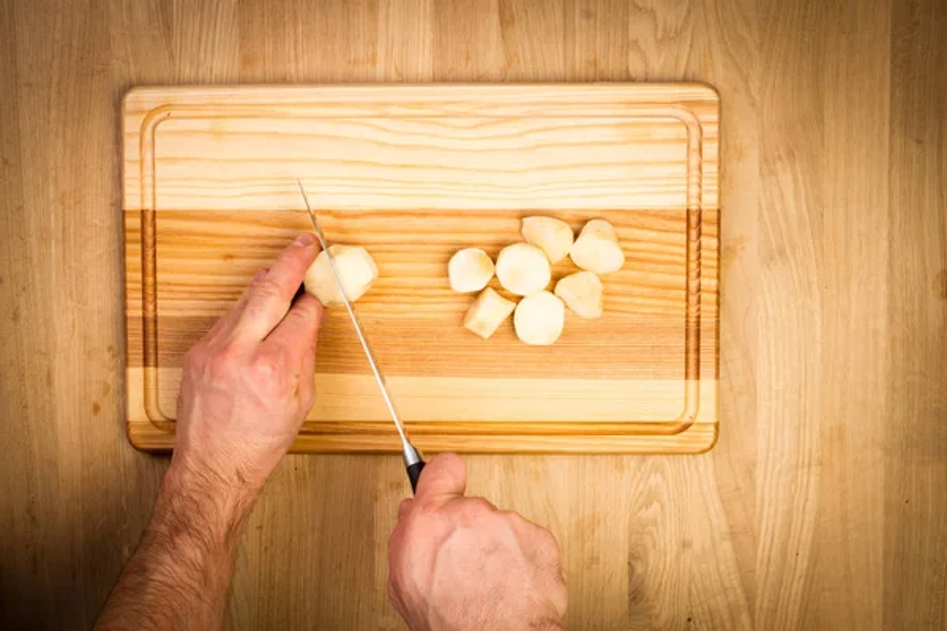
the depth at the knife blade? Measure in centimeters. Maybe 73.3 centimetres.
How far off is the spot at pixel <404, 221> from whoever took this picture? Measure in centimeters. Depth: 80.3 centimetres.
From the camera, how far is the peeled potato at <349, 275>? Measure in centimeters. Roughly 77.6 centimetres from the viewpoint.
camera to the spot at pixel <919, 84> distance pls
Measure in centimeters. The depth is 82.1 centimetres.
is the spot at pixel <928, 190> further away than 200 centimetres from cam no
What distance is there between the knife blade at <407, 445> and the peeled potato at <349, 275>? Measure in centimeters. Around 13.6 centimetres.
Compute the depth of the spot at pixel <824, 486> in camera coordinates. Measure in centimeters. It's about 83.2 centimetres away.
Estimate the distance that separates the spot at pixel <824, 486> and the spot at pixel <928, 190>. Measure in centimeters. Close to 24.6 centimetres.
